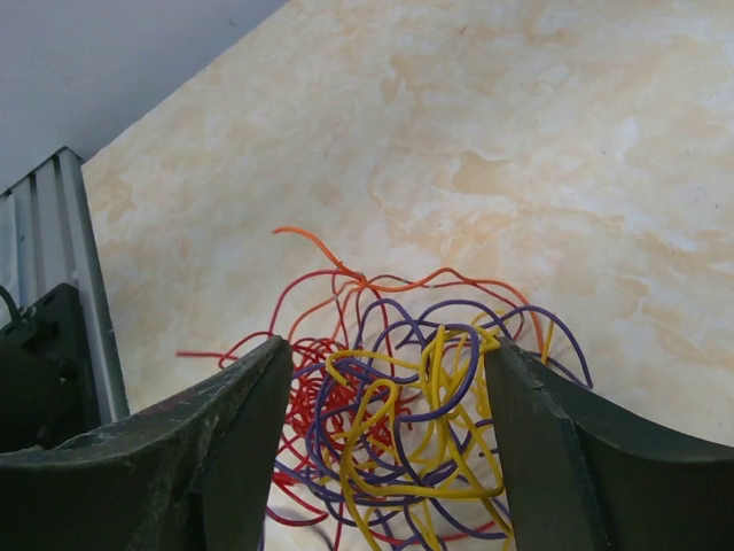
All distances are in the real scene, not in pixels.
> What's the distance between the spot at (650, 347) and the spot at (385, 178)? A rough figure will do.
about 7 in
> Does the gap between the lens and the spot at (52, 56) exceed 30 in?
no
> depth check: the spot at (330, 273) vs the spot at (56, 319), which is farther
the spot at (56, 319)
> Which is the closer of the two, the spot at (598, 211) or the spot at (431, 233)?
the spot at (598, 211)
> How far does the camera sit from the spot at (385, 178)? A rough figure will do.
about 12 in
> In the actual world, the spot at (56, 319) is how far from the spot at (330, 273)? A rough figure will do.
about 8 in
> How far is the spot at (598, 211) to the spot at (431, 233)? A rough figure will do.
about 3 in
> The spot at (650, 347) — depth? A rough figure will do.
about 7 in
